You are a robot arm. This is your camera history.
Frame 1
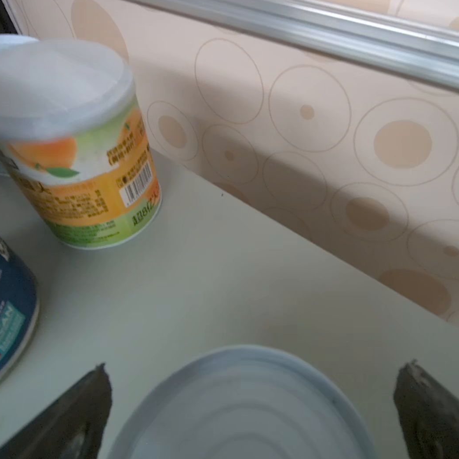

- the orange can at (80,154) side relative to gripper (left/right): left
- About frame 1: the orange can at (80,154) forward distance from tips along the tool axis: 7.2 centimetres
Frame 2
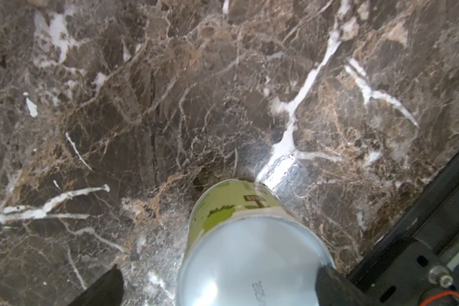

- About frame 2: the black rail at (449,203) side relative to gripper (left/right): right
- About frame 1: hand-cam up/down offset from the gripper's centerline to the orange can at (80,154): up by 4.9 centimetres
